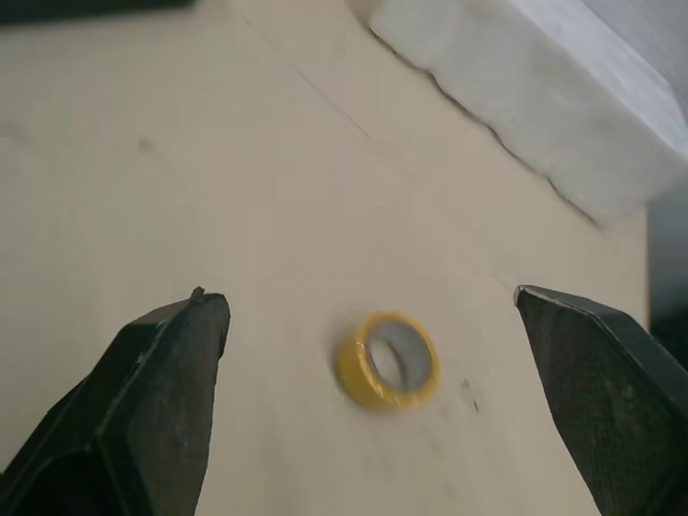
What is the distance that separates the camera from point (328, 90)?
32.6 cm

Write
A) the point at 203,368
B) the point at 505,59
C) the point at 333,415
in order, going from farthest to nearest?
the point at 505,59 → the point at 333,415 → the point at 203,368

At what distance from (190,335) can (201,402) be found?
0.046ft

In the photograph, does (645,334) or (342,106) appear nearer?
(645,334)

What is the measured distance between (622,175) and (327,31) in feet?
1.019

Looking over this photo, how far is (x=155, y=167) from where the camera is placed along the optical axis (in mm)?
205

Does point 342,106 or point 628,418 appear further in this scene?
point 342,106

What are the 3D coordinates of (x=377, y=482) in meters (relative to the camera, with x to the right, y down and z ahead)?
(0.014, 0.093, 0.176)

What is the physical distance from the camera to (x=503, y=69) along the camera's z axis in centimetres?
38.8

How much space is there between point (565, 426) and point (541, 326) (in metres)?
0.020

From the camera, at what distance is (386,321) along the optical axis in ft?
0.671

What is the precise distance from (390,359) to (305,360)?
41 millimetres

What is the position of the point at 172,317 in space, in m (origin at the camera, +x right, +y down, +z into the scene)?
(-0.030, 0.010, 0.074)

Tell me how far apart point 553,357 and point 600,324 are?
1.8 cm

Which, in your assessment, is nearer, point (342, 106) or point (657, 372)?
point (657, 372)

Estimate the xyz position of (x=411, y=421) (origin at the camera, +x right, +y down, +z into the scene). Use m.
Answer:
(0.032, 0.077, 0.200)

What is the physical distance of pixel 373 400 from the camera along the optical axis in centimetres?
18.8

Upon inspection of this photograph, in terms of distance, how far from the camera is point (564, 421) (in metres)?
0.080

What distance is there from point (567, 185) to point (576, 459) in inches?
16.34

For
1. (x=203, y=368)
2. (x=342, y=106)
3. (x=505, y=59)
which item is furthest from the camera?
(x=505, y=59)

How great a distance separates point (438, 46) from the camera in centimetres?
39.6

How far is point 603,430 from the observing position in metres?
0.068

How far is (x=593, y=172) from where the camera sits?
0.413 metres
